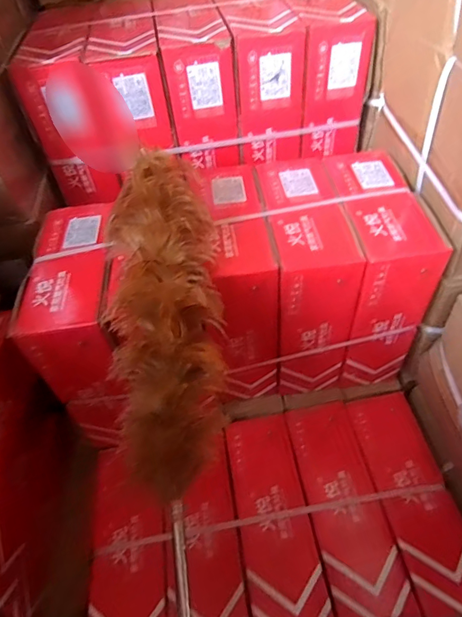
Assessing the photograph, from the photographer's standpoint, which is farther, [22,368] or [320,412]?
[320,412]

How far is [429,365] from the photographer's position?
834 millimetres

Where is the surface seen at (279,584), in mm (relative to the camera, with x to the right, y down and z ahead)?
(86, 481, 731)

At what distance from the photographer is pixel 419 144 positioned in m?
0.741

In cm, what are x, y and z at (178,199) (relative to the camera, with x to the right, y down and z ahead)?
(-7.7, -16.2, 62.6)

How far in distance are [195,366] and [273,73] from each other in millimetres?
624

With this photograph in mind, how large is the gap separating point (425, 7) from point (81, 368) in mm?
793

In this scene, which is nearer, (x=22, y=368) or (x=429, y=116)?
(x=429, y=116)

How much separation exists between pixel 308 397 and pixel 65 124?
2.541ft

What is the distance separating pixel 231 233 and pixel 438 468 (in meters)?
0.627

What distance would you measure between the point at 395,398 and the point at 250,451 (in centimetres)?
34.7

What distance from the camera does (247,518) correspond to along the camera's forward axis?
2.640 feet

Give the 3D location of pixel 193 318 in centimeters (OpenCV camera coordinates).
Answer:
(-5.2, 1.4, 58.6)

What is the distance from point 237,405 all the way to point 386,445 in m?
0.330

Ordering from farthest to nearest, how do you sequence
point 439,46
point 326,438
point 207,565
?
point 326,438 → point 207,565 → point 439,46

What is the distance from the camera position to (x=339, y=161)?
0.842 meters

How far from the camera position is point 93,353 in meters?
0.680

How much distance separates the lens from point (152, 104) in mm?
825

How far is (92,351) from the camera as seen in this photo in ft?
2.216

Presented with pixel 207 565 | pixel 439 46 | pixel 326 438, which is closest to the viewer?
pixel 439 46

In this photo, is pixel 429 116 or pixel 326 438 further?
pixel 326 438

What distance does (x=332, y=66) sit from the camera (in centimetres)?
83.5

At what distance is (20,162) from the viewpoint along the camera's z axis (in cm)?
84.9
